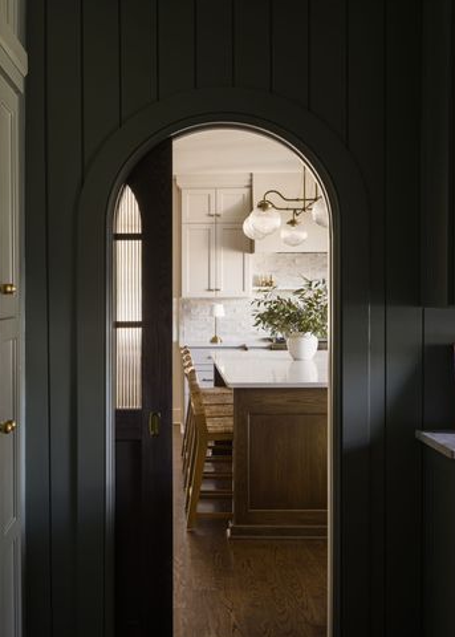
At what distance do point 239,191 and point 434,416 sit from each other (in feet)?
20.4

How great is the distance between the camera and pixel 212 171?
8.93 meters

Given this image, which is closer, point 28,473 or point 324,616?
point 28,473

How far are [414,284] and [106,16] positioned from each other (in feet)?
4.93

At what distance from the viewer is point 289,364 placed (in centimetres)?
659

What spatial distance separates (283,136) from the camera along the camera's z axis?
3.19 meters

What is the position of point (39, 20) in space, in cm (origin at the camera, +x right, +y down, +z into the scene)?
(-69, -109, 313)

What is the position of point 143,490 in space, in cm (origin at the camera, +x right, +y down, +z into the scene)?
(-32, 66, 327)

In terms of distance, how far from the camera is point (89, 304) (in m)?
3.13

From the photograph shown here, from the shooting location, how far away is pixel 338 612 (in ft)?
10.5

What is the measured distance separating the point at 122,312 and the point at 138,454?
548 millimetres

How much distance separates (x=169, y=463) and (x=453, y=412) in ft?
3.56

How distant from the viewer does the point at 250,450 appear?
5166mm

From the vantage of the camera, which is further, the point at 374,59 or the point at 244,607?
the point at 244,607

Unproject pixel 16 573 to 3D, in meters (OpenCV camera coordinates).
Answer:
(-0.64, 0.77, 2.58)

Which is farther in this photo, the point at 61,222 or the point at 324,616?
the point at 324,616

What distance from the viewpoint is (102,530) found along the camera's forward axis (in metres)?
3.15

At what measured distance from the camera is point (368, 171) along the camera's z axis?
3.19 metres

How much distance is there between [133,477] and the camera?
328 centimetres

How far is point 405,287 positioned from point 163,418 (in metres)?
1.03

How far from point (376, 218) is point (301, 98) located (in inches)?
20.5
